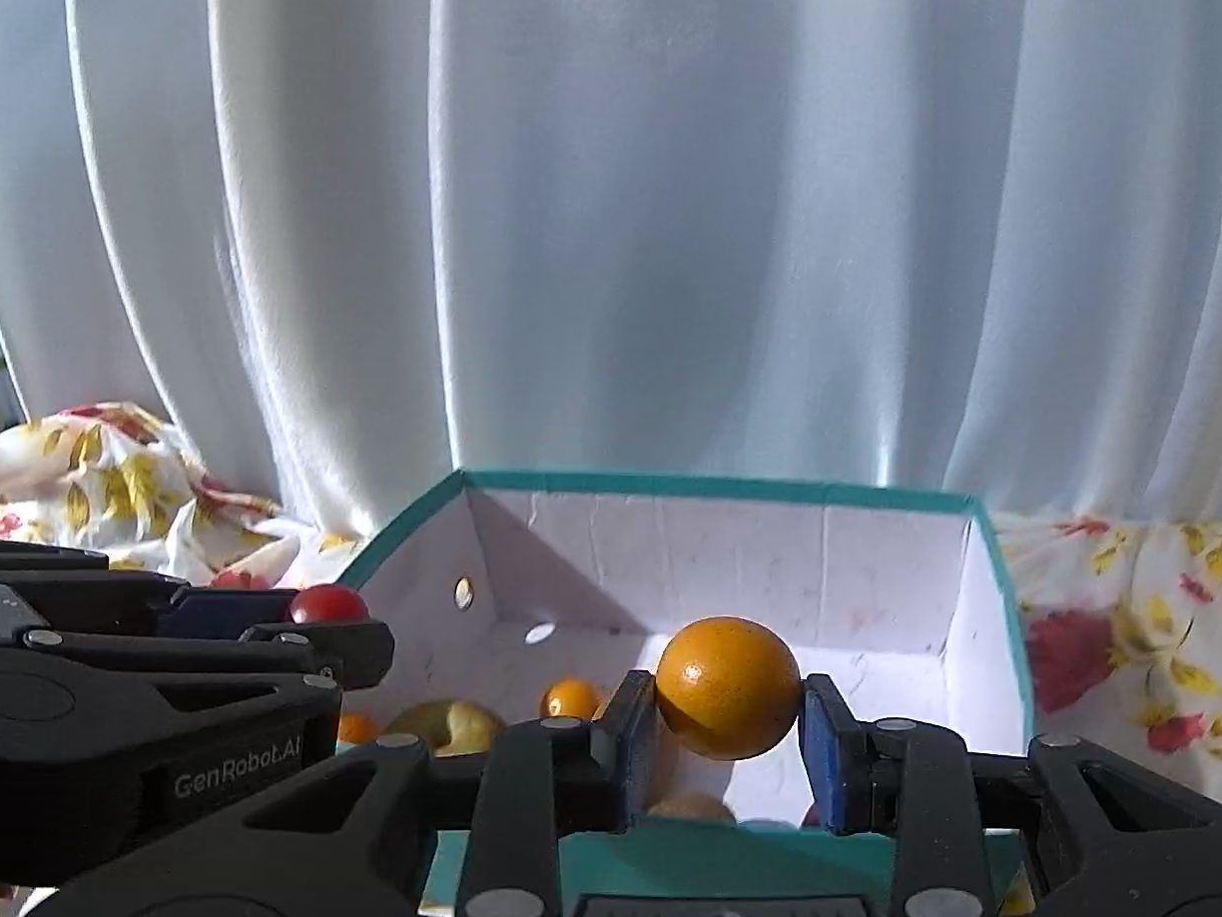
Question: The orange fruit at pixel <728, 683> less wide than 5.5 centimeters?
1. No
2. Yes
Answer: 2

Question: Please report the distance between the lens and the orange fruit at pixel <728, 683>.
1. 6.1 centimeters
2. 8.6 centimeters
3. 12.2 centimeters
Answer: 3

